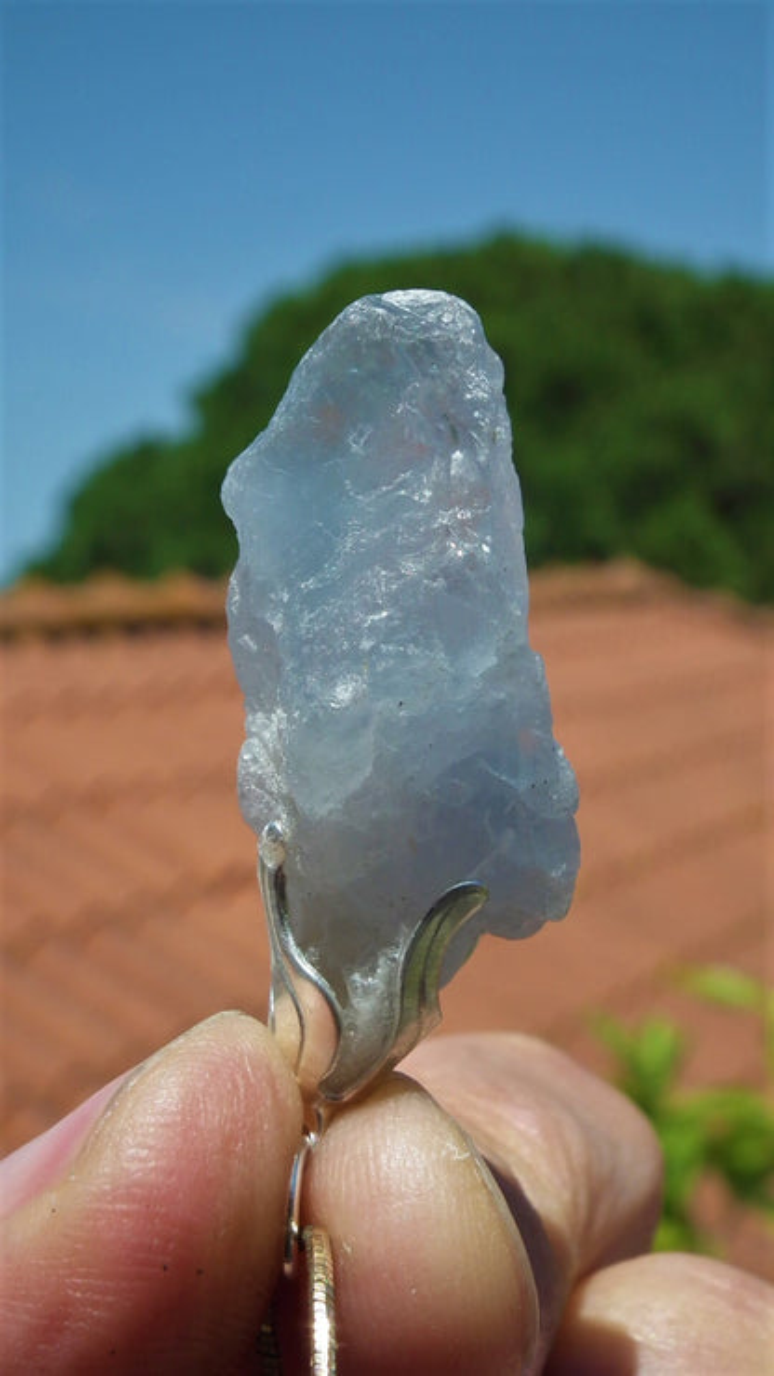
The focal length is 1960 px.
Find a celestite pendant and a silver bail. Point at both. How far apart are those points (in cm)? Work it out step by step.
Celestite pendant: pixel (391, 687), depth ≈ 12.8 cm
Silver bail: pixel (319, 1005), depth ≈ 12.8 cm
Difference across the image ≈ 2.1 cm
Depth difference = 12.8 - 12.8 = 0.0 cm
Distance = √(difference across the image² + depth difference²) = √(2.1² + 0.0²) = 2.1 cm
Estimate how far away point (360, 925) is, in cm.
13.0
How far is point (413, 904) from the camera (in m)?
0.13
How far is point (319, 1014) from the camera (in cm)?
12.9
